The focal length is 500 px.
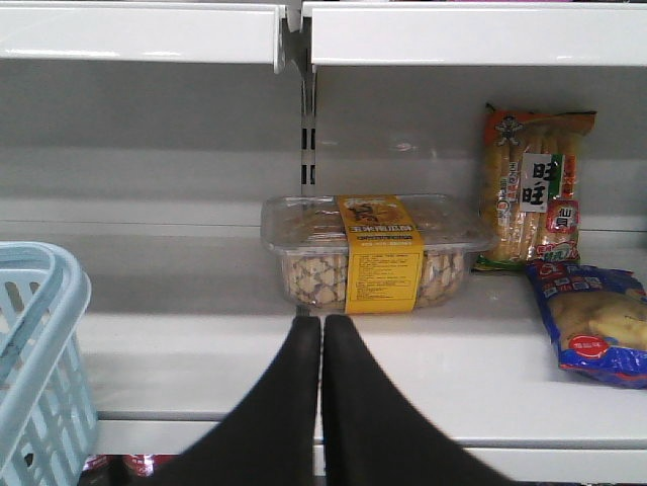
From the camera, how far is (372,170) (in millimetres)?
674

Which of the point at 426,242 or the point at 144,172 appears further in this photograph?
the point at 144,172

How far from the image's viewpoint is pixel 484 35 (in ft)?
0.852

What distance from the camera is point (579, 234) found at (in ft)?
2.292

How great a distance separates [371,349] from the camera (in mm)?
478

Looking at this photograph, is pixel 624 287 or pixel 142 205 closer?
pixel 624 287

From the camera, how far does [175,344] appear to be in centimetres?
48.8

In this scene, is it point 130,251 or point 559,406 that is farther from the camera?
point 130,251

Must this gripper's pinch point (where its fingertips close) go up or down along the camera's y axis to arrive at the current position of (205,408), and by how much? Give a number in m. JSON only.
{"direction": "down", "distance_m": 0.116}

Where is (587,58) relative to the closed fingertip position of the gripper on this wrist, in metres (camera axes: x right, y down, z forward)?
(0.137, -0.119, 0.142)

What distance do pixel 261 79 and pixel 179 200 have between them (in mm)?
207

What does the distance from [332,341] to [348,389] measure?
18 mm

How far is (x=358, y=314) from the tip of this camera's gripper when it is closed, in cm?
41.9

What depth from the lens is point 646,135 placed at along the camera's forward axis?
0.645 metres

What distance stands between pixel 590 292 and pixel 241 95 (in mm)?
460

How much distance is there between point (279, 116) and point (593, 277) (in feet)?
1.350

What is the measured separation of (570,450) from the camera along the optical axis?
37.8 cm

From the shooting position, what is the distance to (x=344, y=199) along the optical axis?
59.6 centimetres

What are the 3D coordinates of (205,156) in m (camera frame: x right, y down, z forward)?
(-0.158, -0.097, 0.677)

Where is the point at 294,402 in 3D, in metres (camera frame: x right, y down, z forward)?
(-0.004, 0.027, 0.079)

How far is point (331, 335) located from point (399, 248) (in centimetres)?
38.9

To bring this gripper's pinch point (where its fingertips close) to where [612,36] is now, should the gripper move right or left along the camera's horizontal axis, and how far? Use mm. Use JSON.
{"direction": "right", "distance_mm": 149}

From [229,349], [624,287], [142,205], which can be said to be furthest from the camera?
[142,205]

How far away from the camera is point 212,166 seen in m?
0.682

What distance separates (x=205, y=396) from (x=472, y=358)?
0.242m

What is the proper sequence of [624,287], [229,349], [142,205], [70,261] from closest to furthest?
[70,261], [229,349], [624,287], [142,205]

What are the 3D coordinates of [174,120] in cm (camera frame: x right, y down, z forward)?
(-19.4, -14.1, 65.8)
